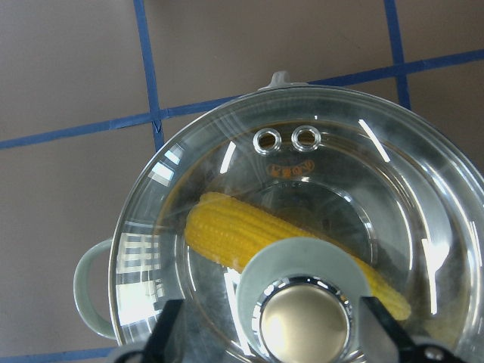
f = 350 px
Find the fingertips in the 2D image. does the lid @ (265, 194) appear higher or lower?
Higher.
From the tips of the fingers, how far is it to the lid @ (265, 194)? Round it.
14 cm.
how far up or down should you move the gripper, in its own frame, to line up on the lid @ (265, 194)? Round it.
Up by 4 cm.
